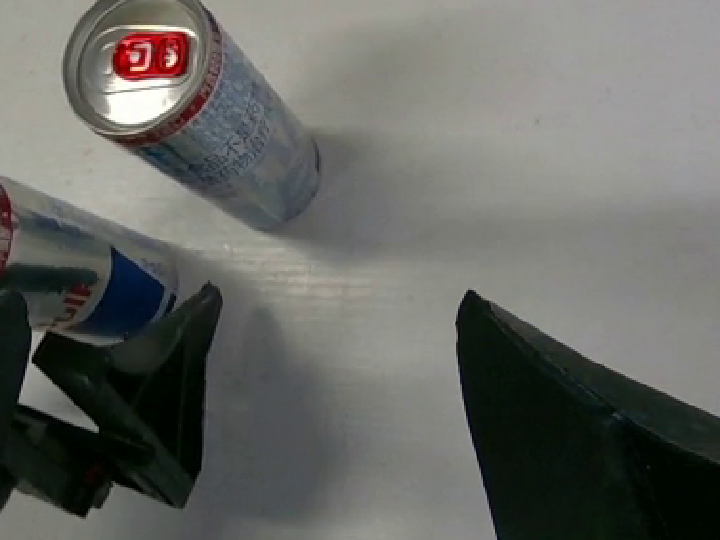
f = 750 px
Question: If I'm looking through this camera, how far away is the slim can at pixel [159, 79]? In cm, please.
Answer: 22.6 centimetres

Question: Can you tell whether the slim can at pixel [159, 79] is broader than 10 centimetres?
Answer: no

